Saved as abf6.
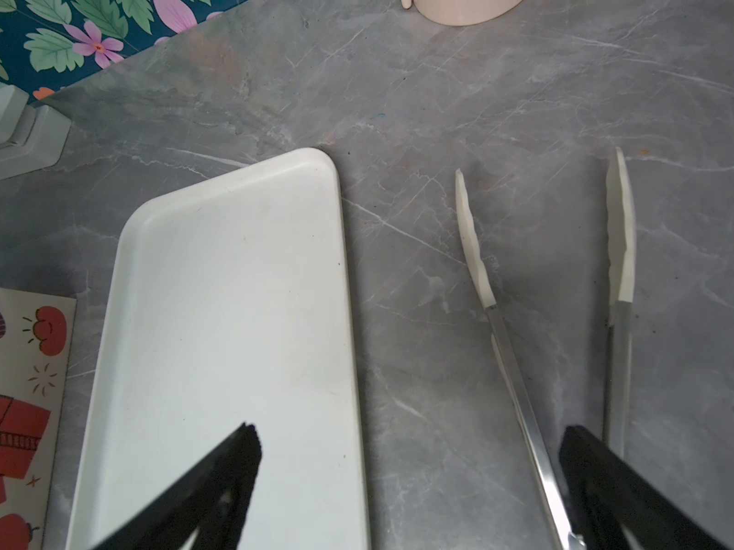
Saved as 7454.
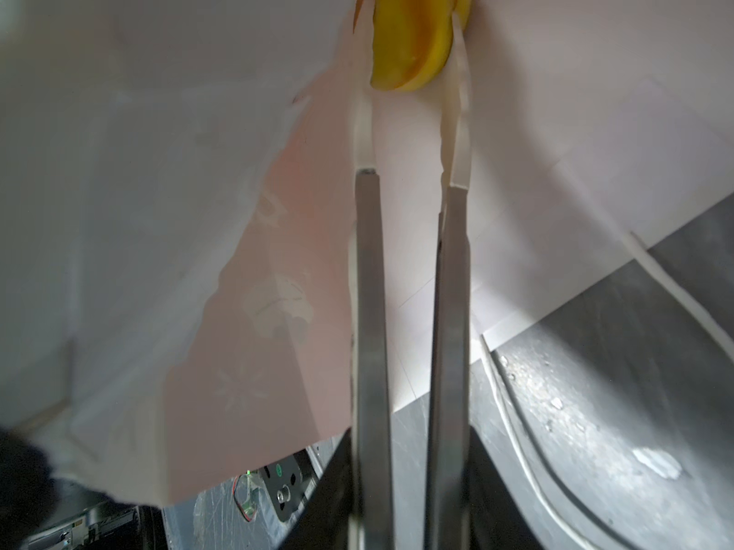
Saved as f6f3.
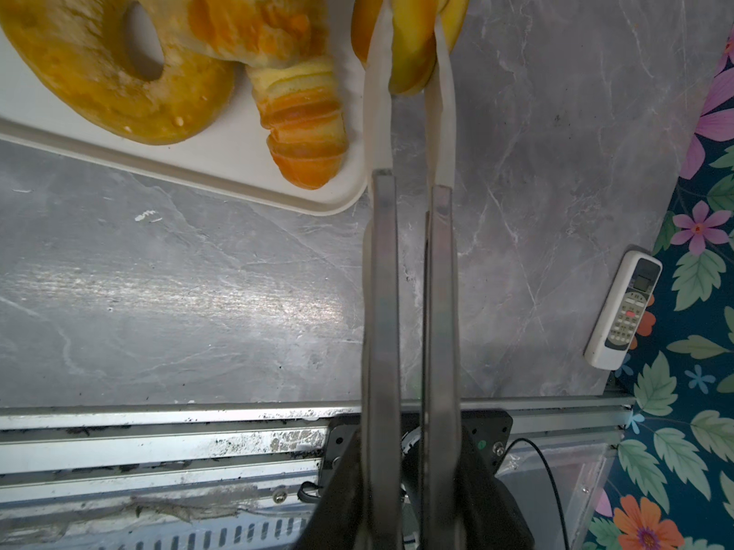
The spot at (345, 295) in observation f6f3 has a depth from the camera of 10.0 in.
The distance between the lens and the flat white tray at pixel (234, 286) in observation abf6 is 10.7 in.
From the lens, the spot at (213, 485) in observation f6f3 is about 10.5 in away.
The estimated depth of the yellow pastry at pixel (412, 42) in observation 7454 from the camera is 5.1 in.
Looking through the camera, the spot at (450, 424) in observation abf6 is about 7.3 in away.
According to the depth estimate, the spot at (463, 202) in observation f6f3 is 10.0 in from the camera.
